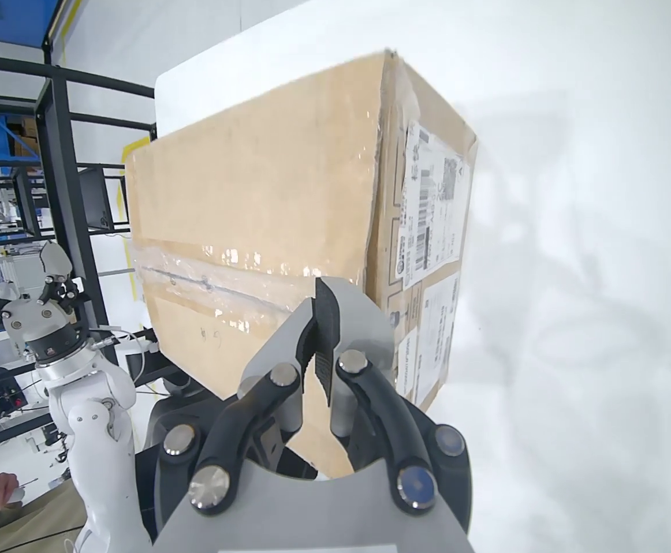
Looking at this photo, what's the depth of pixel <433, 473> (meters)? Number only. 0.062
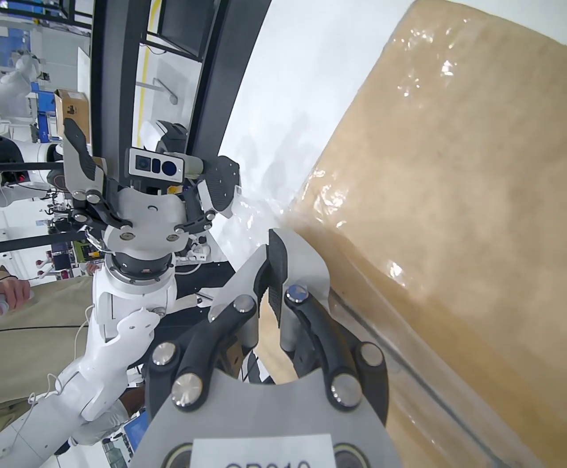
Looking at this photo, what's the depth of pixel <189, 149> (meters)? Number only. 0.840
